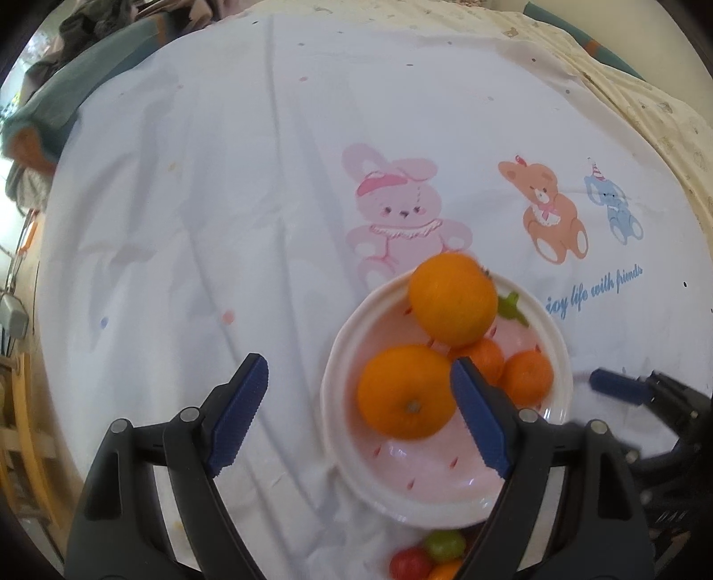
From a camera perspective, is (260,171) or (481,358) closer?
(481,358)

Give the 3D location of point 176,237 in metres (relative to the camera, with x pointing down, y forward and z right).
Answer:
(-0.042, 0.198, -0.157)

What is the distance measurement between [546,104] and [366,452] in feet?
1.883

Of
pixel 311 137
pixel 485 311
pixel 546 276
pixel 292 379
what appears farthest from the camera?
pixel 311 137

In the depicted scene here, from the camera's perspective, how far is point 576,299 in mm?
207

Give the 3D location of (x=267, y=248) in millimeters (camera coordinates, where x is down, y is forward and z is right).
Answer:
(-29, 204, -71)

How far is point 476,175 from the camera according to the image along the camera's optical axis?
24.7cm

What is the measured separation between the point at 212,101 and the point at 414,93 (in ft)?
0.852

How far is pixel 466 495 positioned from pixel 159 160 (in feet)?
1.384

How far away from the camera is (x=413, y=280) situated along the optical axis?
0.169 metres

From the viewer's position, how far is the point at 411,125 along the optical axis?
26.5 cm

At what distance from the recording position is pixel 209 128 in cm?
23.8

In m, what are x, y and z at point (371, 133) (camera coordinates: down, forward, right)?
(-0.160, 0.256, 0.014)

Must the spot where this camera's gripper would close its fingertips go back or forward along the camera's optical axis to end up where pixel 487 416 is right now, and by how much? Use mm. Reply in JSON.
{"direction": "back", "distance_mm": 56}

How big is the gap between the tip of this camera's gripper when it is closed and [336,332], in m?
0.061

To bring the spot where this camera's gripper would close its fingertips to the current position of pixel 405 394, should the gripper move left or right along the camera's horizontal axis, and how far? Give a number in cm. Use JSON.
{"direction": "right", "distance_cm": 2.6}

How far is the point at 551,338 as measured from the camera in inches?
7.19

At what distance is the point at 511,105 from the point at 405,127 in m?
0.214

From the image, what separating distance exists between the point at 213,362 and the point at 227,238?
9.9 cm

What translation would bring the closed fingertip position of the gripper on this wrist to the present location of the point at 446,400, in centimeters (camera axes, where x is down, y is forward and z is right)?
(3.2, 1.5, 5.2)

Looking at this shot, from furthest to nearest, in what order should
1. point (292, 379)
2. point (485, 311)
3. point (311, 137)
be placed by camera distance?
point (311, 137) > point (292, 379) > point (485, 311)

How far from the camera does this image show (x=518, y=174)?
0.252 metres

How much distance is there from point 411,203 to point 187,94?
341mm

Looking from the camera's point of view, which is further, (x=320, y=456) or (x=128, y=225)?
(x=128, y=225)

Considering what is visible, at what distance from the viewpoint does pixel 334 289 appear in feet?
0.658

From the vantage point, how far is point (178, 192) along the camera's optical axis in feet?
0.693
